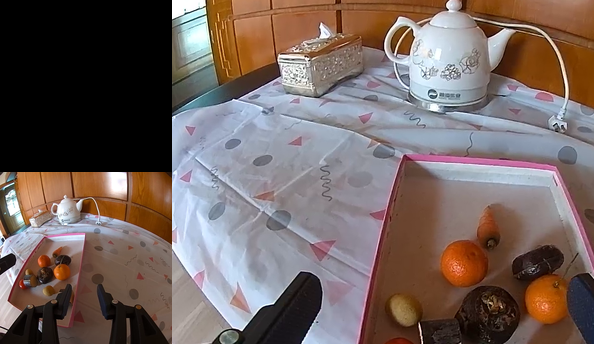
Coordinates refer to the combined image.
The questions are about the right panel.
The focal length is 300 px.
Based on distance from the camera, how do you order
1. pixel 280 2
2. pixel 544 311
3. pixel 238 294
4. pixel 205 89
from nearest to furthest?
pixel 544 311
pixel 238 294
pixel 280 2
pixel 205 89

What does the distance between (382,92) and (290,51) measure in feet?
0.750

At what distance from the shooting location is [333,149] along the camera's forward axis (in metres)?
0.422

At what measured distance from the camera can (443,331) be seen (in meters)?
0.167

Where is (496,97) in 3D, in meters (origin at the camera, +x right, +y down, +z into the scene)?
(0.221, -0.153, 0.546)

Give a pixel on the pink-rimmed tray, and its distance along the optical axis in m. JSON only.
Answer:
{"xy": [485, 168], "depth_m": 0.328}

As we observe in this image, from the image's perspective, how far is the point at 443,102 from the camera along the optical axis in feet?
1.633

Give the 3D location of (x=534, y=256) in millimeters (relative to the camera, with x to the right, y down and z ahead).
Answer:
(117, 67, 202)

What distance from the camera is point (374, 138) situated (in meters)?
0.435

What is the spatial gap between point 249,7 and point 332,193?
3.661 feet

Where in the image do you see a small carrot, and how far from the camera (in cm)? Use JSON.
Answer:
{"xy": [488, 228], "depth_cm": 25.4}

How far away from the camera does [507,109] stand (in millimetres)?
503

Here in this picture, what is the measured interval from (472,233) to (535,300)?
0.334 feet

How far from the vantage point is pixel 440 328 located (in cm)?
16.9

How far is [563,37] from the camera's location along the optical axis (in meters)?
0.442

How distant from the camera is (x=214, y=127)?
53.7cm

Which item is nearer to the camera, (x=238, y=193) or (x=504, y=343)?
(x=504, y=343)

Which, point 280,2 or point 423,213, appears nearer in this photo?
point 423,213

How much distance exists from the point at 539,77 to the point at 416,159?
364mm
